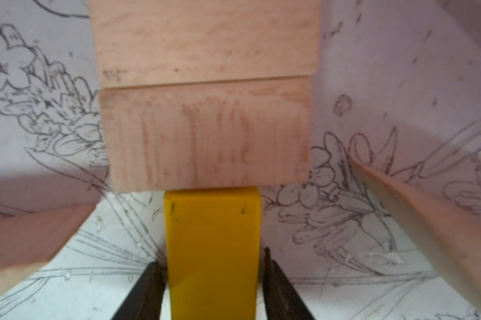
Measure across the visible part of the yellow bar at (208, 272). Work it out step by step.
Real span ≈ 3.0 cm
Opposite edges: (168, 272), (258, 272)
Apparent span = 258 - 168 = 90 px
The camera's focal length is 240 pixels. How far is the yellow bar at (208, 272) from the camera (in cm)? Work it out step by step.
Depth = focal length · real span / apparent span = 240 · 3.0 / 90 = 8.0 cm
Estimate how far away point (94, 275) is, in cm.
9.9
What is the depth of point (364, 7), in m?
0.075
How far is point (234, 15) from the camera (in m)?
0.062
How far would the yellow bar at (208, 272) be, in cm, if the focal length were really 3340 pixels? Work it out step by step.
Depth = focal length · real span / apparent span = 3340 · 3.0 / 90 = 111.3 cm
